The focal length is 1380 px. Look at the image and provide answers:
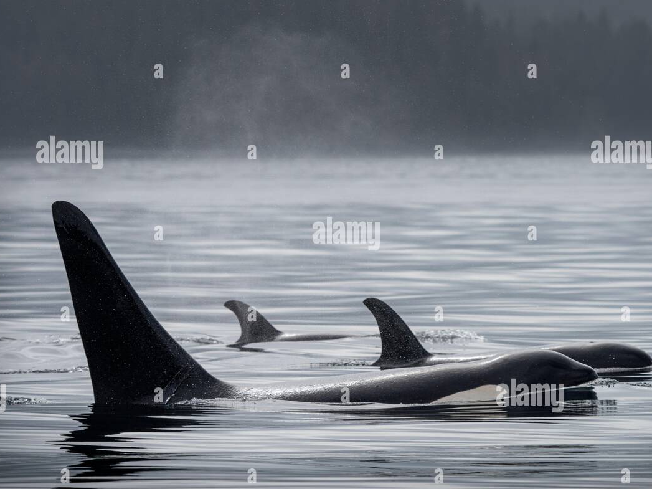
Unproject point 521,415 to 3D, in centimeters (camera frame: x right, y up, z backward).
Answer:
(202, -176, -1421)

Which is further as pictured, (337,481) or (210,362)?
(210,362)

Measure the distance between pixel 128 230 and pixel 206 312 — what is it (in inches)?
1126

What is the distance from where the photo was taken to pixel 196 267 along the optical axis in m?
39.0

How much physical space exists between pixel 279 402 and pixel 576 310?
42.5 feet

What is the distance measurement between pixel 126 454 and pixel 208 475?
39.1 inches

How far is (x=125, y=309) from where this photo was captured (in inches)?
532

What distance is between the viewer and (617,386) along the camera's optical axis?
1718 centimetres

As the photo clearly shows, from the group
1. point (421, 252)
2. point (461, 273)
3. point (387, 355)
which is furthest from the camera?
point (421, 252)

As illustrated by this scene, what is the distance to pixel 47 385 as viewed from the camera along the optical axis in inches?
679

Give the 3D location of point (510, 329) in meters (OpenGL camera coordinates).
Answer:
(3.19, -1.47, -23.72)

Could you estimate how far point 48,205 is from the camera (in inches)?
3055

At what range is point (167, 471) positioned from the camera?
11.6 m

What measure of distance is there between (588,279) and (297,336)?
10794 mm

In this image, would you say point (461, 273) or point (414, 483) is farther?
point (461, 273)

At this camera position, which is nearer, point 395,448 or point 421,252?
point 395,448

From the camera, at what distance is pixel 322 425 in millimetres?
13464

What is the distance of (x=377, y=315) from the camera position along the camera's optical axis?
797 inches

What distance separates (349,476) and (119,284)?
3.38 m

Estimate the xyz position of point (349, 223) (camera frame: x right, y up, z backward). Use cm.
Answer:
(104, 90, -6054)

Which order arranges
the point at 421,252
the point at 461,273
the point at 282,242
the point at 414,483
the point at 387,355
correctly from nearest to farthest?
the point at 414,483 → the point at 387,355 → the point at 461,273 → the point at 421,252 → the point at 282,242

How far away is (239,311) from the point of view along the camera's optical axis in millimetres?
25840

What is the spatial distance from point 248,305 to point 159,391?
1081cm
